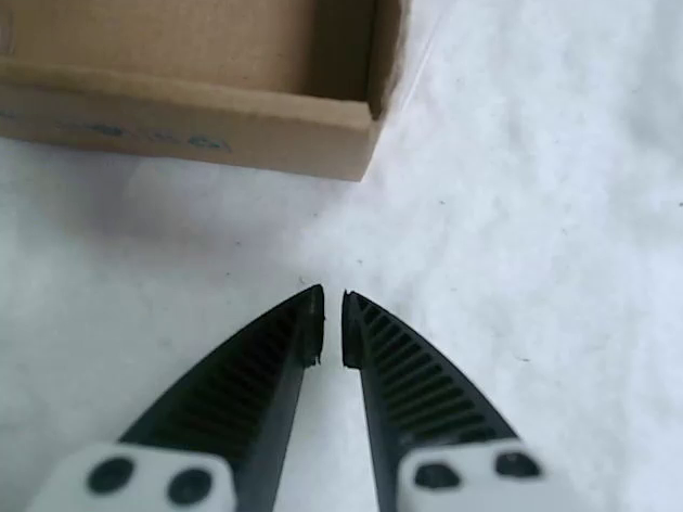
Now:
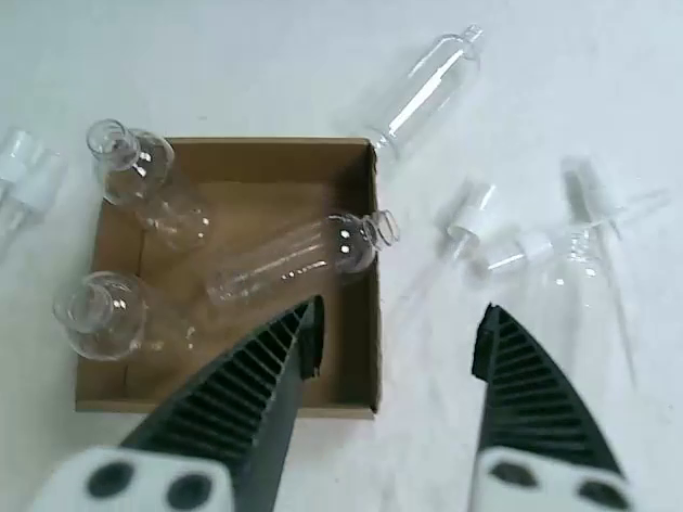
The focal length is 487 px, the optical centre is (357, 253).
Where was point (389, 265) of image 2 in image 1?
out of view
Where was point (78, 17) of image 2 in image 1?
out of view
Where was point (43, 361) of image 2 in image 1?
out of view
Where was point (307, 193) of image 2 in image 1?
out of view
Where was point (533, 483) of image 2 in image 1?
on the gripper
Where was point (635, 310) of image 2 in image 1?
out of view
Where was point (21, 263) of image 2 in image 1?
out of view
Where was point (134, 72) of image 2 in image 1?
out of view
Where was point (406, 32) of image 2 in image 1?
out of view
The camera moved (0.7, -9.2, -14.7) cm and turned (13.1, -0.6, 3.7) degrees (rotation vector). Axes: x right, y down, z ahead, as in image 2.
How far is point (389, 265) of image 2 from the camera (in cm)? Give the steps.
Match in image 1: out of view, so can't triangulate
Depth by eye ≈ 32.4 cm
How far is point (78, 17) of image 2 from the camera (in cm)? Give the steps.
Match in image 1: out of view, so can't triangulate
Depth by eye ≈ 39.3 cm
